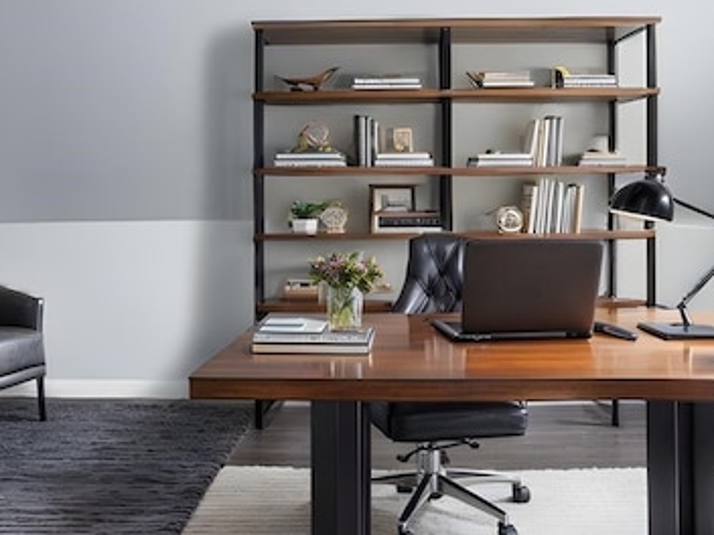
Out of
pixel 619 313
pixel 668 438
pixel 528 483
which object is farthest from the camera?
pixel 528 483

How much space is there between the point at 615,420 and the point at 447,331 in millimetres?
2356

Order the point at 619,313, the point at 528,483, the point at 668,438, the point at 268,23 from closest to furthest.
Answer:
1. the point at 668,438
2. the point at 619,313
3. the point at 528,483
4. the point at 268,23

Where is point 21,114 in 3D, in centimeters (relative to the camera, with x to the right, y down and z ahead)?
(-179, -82, 430)

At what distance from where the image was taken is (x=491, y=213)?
15.0 feet

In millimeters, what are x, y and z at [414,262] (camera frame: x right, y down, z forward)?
(232, -23, 3367)

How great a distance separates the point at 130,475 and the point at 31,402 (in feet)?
5.30

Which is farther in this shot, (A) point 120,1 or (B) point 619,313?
(A) point 120,1

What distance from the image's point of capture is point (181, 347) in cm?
480

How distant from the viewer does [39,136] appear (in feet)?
14.4

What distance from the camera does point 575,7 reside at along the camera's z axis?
404cm

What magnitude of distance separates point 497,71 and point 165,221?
2051 mm

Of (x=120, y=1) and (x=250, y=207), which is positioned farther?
(x=250, y=207)

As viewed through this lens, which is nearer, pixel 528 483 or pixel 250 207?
pixel 528 483

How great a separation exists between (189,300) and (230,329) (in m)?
0.29

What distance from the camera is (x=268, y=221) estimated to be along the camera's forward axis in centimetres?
461

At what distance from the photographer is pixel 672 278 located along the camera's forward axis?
4.78 meters

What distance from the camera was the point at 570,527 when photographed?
2.87 meters

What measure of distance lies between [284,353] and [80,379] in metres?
3.28

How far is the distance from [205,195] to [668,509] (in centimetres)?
306

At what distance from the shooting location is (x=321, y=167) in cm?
417

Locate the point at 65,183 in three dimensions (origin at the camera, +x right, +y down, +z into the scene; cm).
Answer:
(-165, -48, 460)

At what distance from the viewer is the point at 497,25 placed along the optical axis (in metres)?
3.98
